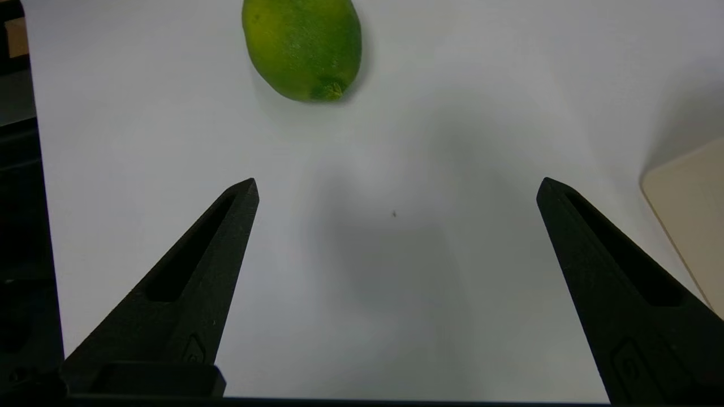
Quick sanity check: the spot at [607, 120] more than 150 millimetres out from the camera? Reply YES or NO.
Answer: YES
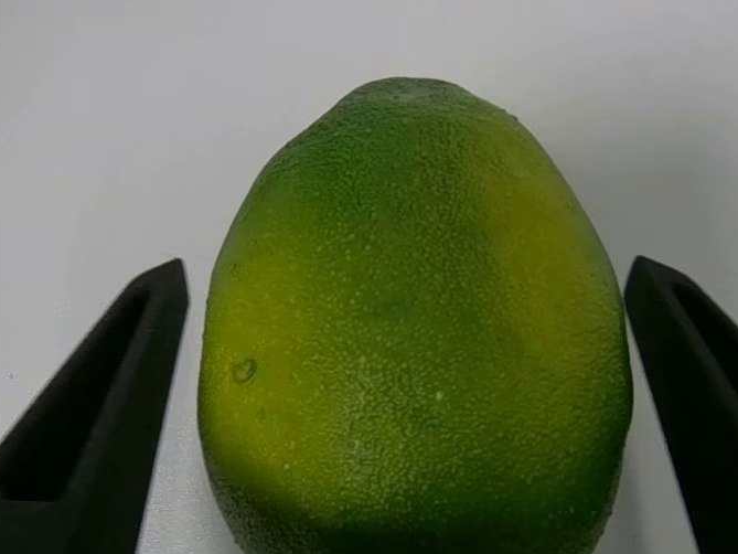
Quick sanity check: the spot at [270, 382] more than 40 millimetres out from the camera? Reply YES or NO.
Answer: YES
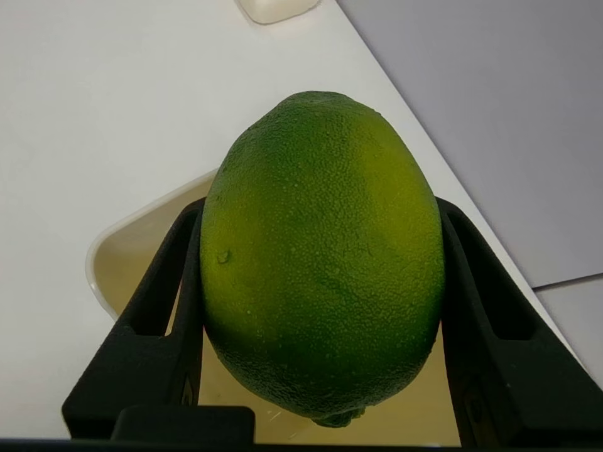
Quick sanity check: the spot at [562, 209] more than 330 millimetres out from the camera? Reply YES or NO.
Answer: NO
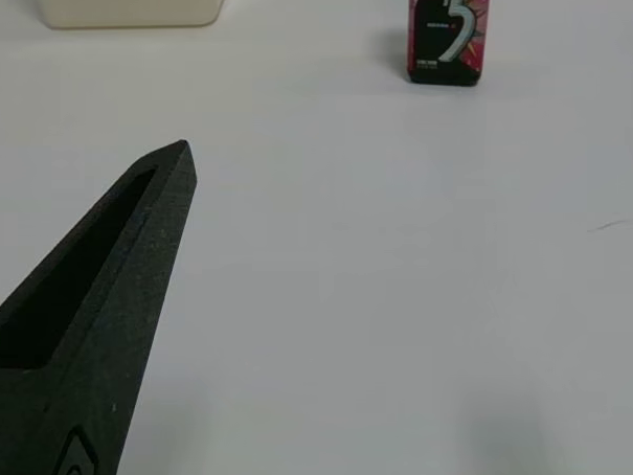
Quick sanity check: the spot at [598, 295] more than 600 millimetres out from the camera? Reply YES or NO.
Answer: NO
